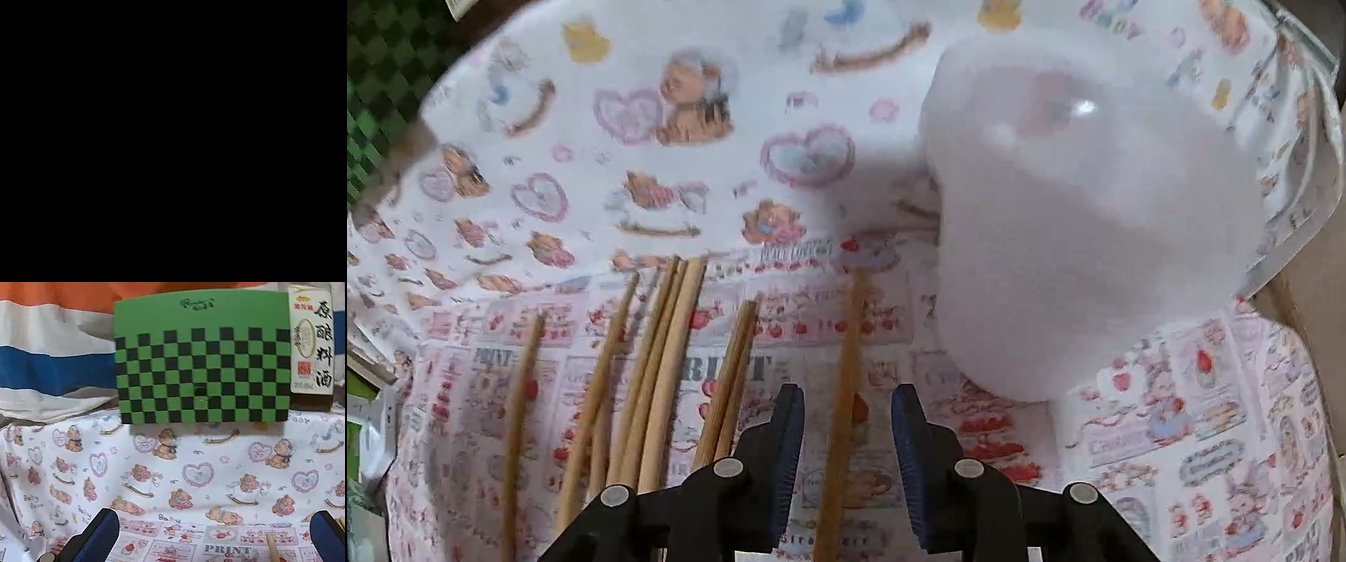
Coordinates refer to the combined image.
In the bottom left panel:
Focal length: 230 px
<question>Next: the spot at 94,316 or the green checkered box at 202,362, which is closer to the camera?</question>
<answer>The green checkered box at 202,362</answer>
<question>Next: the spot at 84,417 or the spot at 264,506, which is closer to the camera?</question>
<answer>The spot at 264,506</answer>
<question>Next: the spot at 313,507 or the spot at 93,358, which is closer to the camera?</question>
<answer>The spot at 313,507</answer>
